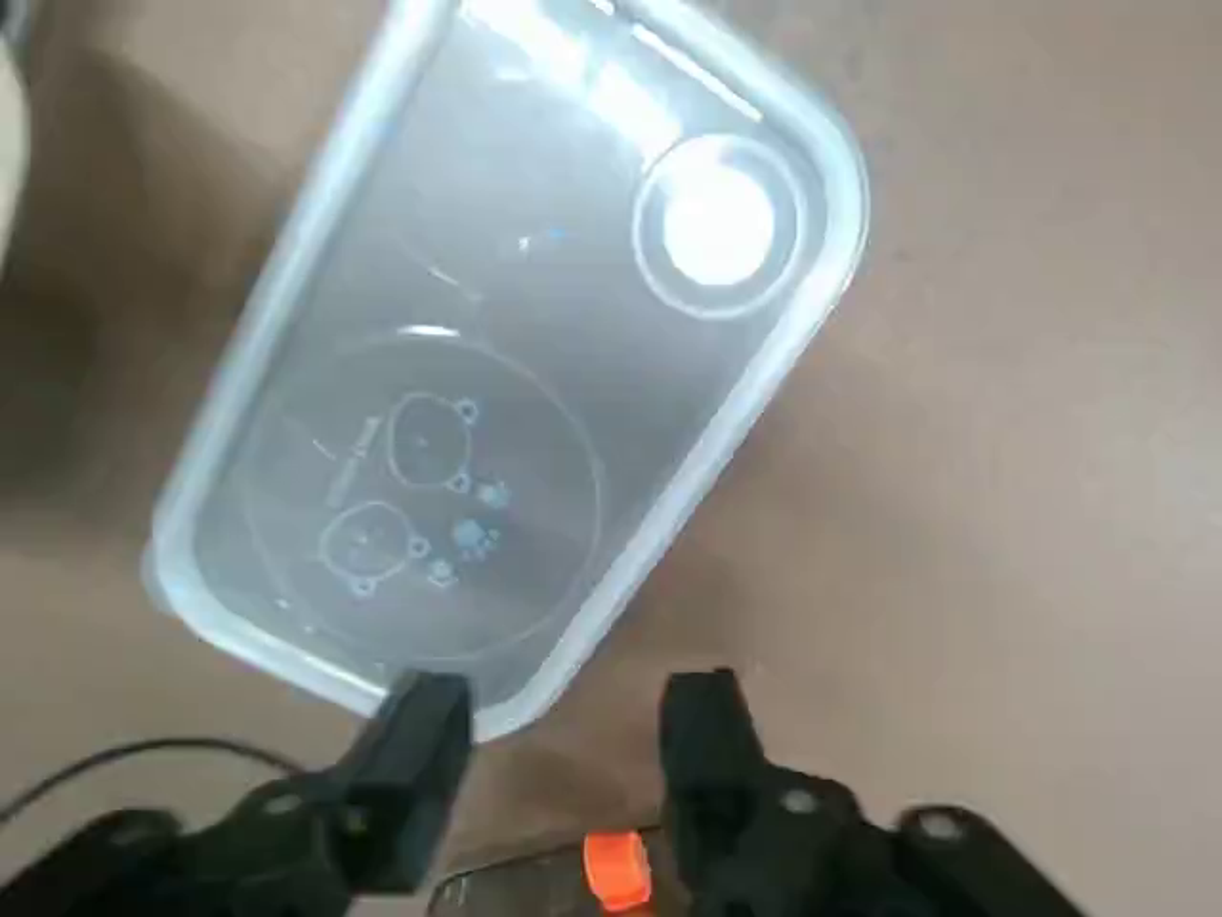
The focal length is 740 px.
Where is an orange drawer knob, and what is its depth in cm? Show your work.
Location: (610, 872)
Opposite edges: (586, 876), (648, 864)
Span in pixels = sqrt((648 - 586)^2 + (876 - 864)^2) = 63 px
Actual span ≈ 1.7 cm
Distance from the camera = focal length * actual span / span in pixels = 740 * 1.7 / 63 = 20.0 cm
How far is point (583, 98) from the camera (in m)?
0.157
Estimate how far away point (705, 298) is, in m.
0.174
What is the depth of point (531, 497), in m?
0.189
